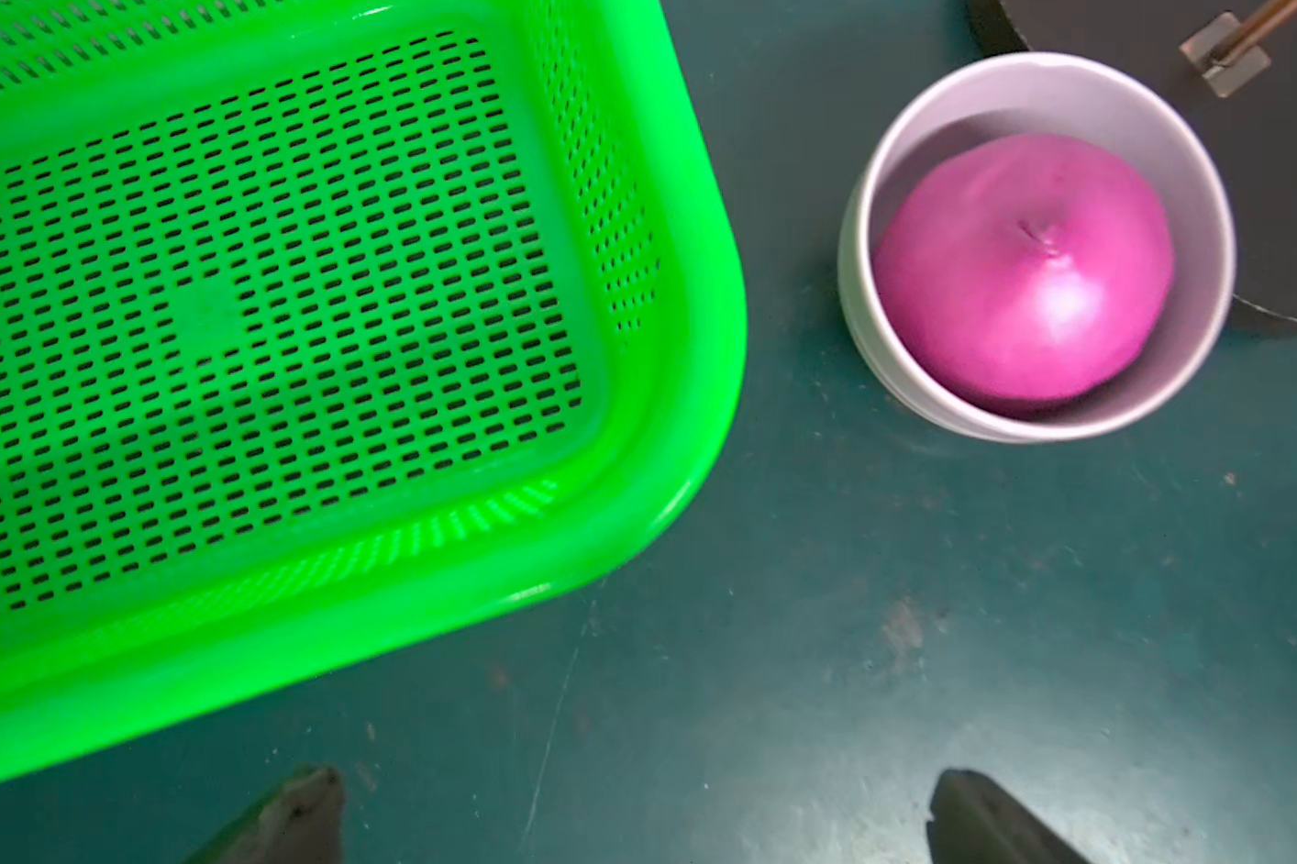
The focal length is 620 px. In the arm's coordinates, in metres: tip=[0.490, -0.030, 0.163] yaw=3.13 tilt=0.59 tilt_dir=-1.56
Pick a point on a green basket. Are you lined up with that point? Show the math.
Green basket: at (257, 285)
Where the gripper would land: (641, 643)
Gap right in the picture: about -0.158 m
Gap up in the picture: about 0.135 m
Picture right, in the arm's axes = (cos(yaw), sin(yaw)) = (cos(3.13), sin(3.13)) = (-1.000, 0.012)
Picture up, in the arm's axes = (-sin(yaw), cos(yaw)) = (-0.012, -1.000)
Move = gap right * picture right + gap up * picture up = -0.158 * (-1.000, 0.012) + 0.135 * (-0.012, -1.000) = (0.156, -0.137) m
Target = tip + move = (0.490, -0.030) + (0.156, -0.137) = (0.646, -0.167) m
Length of the move = sqrt(0.156^2 + (-0.137)^2) = 0.208 m
Lined up (within 0.02 m)? 0.208 >= 0.02, so no
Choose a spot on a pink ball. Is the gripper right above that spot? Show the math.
Pink ball: at (1022, 262)
Where the gripper would land: (641, 643)
Gap right in the picture: about 0.111 m
Gap up in the picture: about 0.112 m
Picture right, in the arm's axes = (cos(yaw), sin(yaw)) = (cos(3.13), sin(3.13)) = (-1.000, 0.012)
Picture up, in the arm's axes = (-sin(yaw), cos(yaw)) = (-0.012, -1.000)
Move = gap right * picture right + gap up * picture up = 0.111 * (-1.000, 0.012) + 0.112 * (-0.012, -1.000) = (-0.112, -0.111) m
Target = tip + move = (0.490, -0.030) + (-0.112, -0.111) = (0.378, -0.141) m
Length of the move = sqrt((-0.112)^2 + (-0.111)^2) = 0.158 m
Lined up (within 0.02 m)? 0.158 >= 0.02, so no
